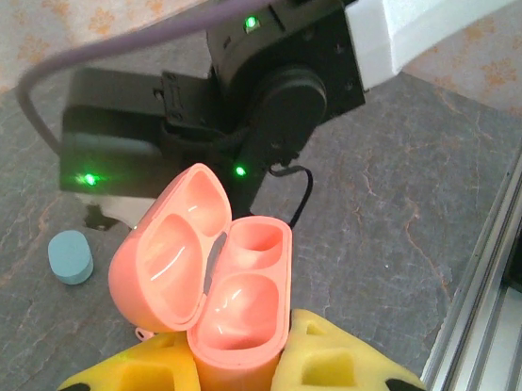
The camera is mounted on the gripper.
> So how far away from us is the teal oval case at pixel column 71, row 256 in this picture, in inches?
15 in
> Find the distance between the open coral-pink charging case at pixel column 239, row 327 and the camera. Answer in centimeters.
8 cm
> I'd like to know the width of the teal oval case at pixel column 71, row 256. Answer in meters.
0.04 m
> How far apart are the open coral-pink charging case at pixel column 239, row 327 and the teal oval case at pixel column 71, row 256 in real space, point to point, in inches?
14 in
